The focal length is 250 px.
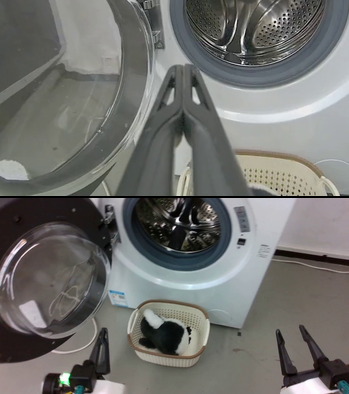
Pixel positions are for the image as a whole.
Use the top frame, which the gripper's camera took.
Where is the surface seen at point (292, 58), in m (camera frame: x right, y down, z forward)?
(0.243, -0.082, 0.496)

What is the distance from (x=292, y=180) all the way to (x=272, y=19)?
1.586 feet

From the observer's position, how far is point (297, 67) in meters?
0.485

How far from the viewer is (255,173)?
61.5cm

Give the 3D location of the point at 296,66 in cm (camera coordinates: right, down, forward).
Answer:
(24.7, -6.2, 48.6)

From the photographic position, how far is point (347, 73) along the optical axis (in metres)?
0.463

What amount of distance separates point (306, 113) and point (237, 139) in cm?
16.7

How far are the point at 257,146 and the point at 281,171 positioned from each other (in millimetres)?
79

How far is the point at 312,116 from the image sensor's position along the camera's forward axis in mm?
515

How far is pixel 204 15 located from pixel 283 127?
1.569ft

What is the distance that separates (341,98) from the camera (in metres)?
0.477

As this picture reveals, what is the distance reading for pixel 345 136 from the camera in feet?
1.711

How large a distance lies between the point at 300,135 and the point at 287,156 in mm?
62

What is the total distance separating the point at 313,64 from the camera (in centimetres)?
47.2

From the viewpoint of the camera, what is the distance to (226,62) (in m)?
0.560

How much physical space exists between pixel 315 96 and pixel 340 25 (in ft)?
0.515

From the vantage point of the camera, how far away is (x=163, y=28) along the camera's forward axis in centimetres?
51.9

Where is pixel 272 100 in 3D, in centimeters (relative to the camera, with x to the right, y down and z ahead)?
(21.3, 0.7, 54.0)
